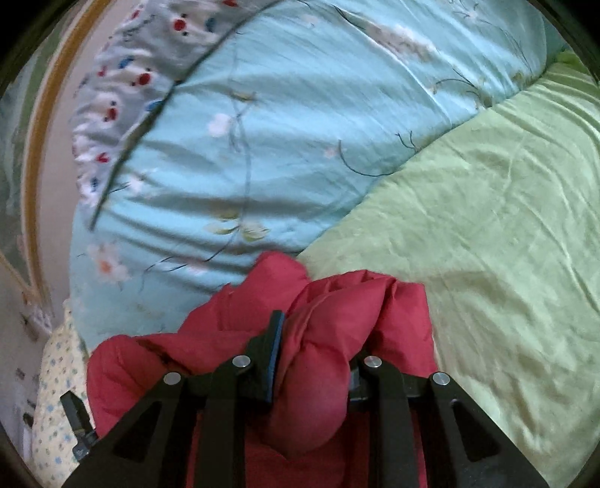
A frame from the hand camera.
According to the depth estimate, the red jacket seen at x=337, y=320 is 8.8 centimeters from the camera.
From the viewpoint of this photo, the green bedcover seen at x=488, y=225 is 15.3 centimeters away.
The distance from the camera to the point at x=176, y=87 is 21.3 centimeters.
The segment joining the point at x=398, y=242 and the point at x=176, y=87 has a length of 33.8 centimeters.
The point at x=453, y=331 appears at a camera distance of 14.3 centimeters.
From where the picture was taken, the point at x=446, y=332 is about 14.7 centimeters away.
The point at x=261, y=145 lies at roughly 23.4 centimeters from the camera.
